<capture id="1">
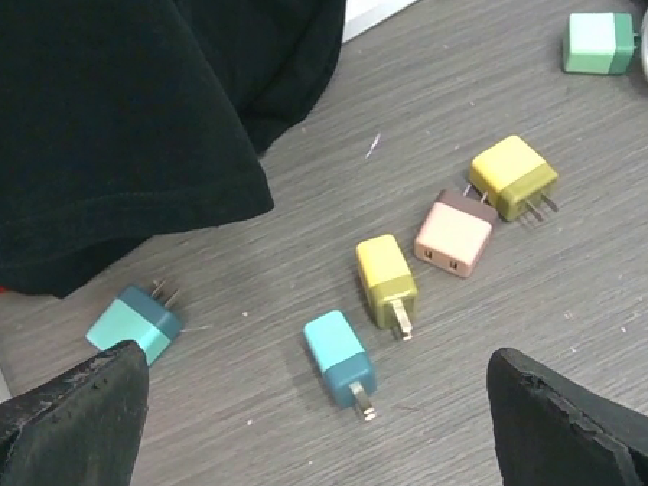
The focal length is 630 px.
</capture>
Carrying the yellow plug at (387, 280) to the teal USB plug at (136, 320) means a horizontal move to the left in the frame.
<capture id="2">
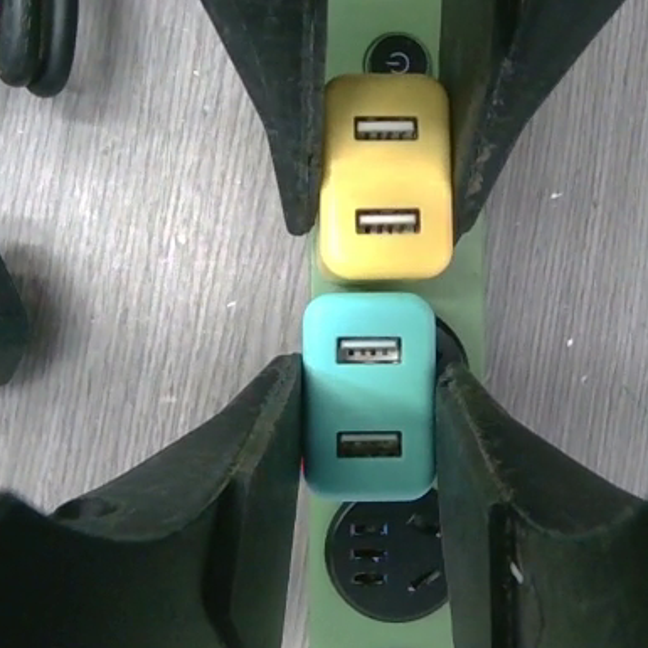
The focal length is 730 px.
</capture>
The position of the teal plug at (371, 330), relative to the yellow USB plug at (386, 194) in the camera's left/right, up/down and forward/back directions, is 3 mm left, 26 mm down and 1 mm forward.
